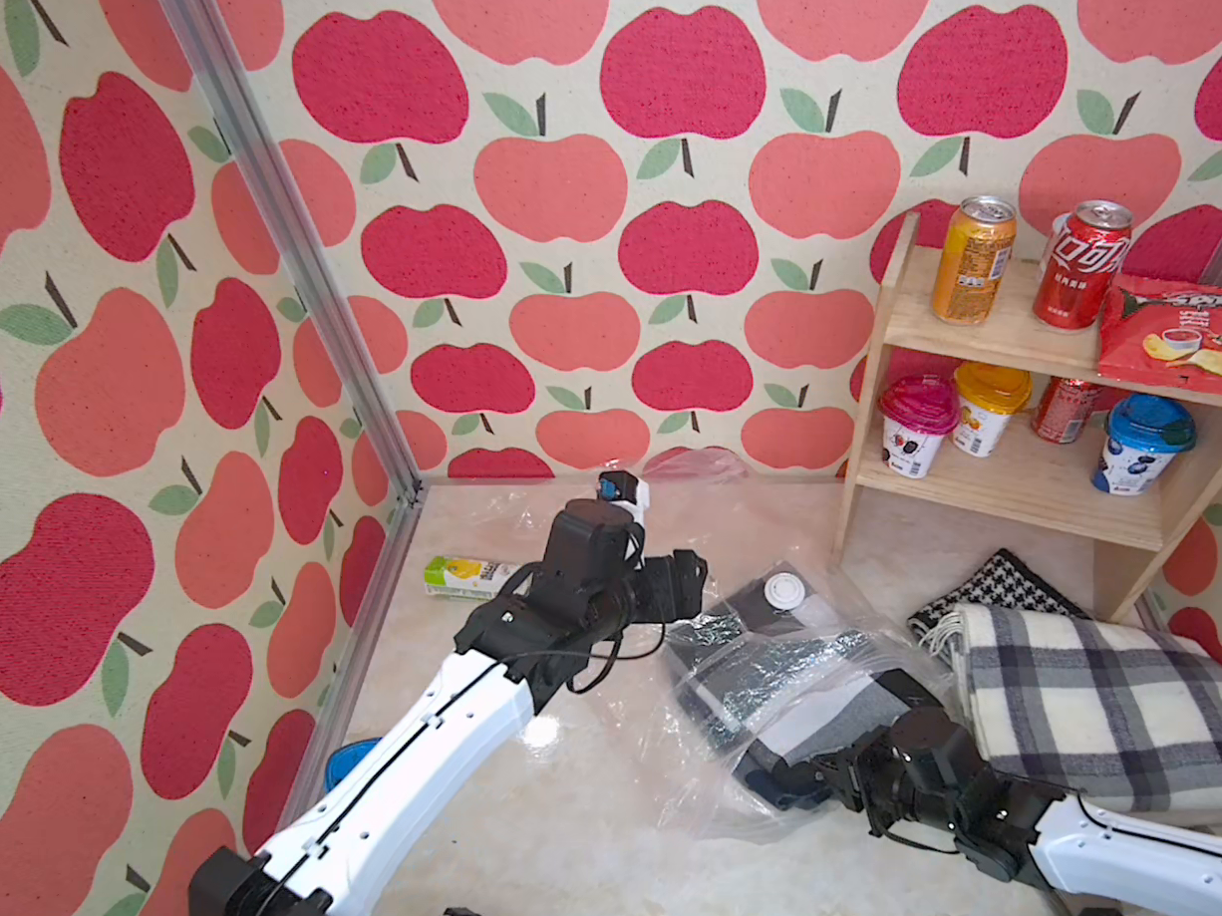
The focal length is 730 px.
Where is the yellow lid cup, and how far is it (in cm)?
(988, 395), 89.5 cm
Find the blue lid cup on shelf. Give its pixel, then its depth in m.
(1144, 431), 0.838 m
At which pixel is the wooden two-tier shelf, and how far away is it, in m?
(1105, 432), 0.861 m
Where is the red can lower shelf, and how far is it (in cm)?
(1062, 410), 93.0 cm
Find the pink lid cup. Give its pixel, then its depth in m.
(916, 410), 0.868 m
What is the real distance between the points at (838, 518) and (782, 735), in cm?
31.2
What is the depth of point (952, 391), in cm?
91.6
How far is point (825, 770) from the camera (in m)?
0.81
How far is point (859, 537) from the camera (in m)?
1.17
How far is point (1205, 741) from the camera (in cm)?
84.3
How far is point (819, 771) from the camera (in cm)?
81.8
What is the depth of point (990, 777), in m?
0.67
